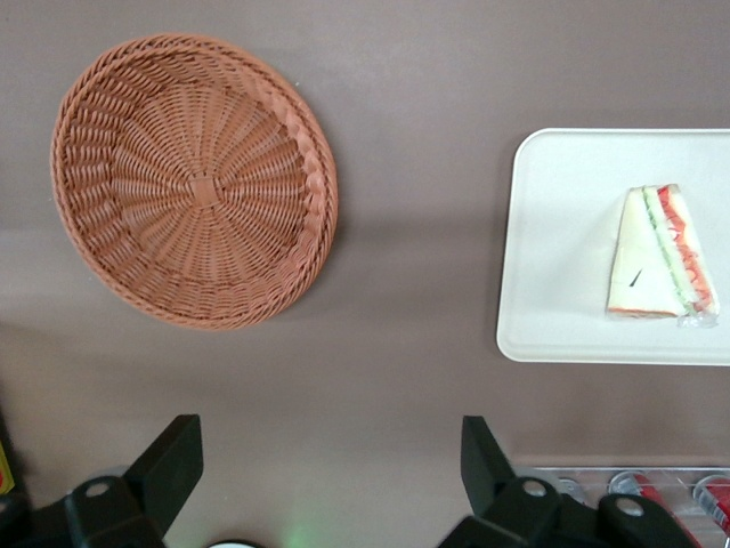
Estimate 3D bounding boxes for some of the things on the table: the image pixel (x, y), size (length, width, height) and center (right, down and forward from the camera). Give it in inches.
1. round wicker basket: [191, 177]; [11.1, 11.1, 2.3]; [-6.8, -3.4, 18.5] in

